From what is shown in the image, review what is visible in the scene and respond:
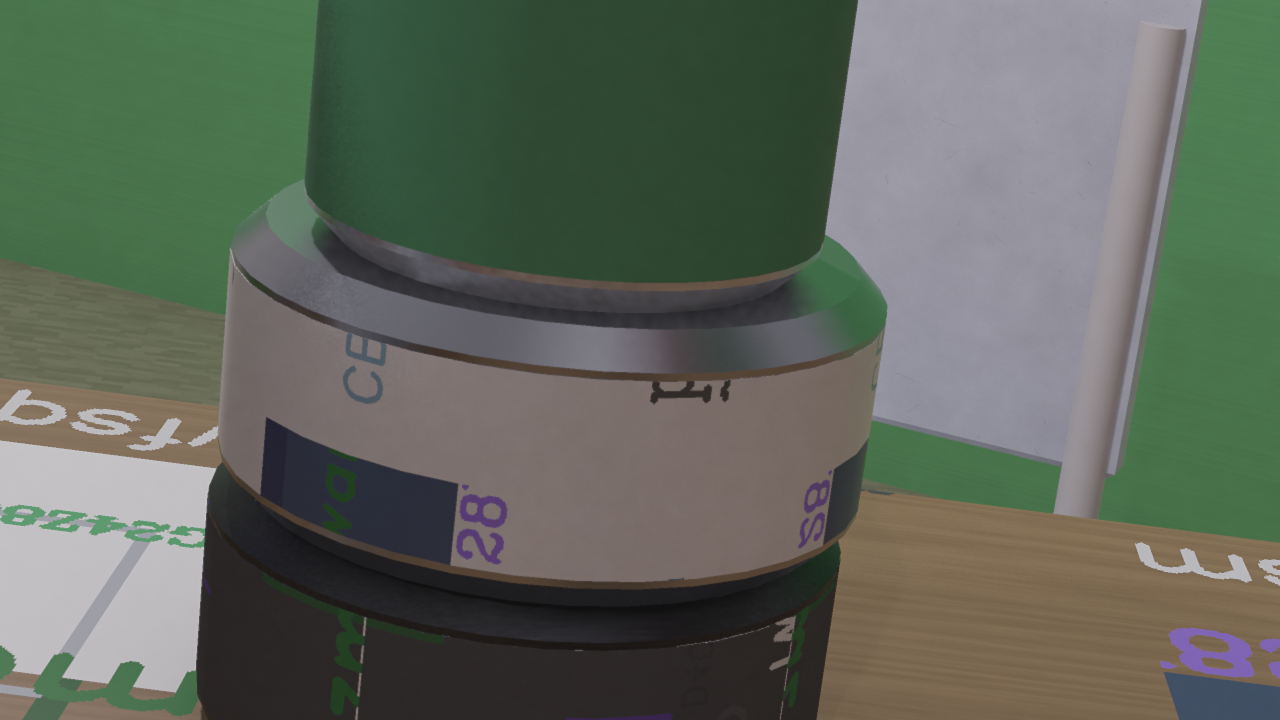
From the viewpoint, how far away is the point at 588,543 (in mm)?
299

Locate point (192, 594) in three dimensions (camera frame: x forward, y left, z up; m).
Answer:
(0.382, 0.067, -0.035)

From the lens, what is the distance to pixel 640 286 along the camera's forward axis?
29.7 centimetres

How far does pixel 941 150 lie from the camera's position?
1.613 meters

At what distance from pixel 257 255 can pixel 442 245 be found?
31mm

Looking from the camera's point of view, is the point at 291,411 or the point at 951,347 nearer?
the point at 291,411

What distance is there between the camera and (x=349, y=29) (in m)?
0.301

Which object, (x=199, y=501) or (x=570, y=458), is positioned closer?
(x=570, y=458)

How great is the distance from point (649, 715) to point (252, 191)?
3146mm

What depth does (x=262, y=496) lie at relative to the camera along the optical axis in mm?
315

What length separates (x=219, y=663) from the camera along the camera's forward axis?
33.0 centimetres

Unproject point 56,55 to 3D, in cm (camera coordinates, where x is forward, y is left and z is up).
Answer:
(348.0, 79.2, 41.3)

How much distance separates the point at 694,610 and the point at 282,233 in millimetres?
69

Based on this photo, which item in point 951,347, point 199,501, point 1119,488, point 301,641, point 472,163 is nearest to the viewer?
point 472,163

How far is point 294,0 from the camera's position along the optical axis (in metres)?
3.309

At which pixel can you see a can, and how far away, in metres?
(543, 423), 0.294 metres

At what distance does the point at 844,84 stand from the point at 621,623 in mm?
71

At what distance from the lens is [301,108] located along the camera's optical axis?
10.967 feet
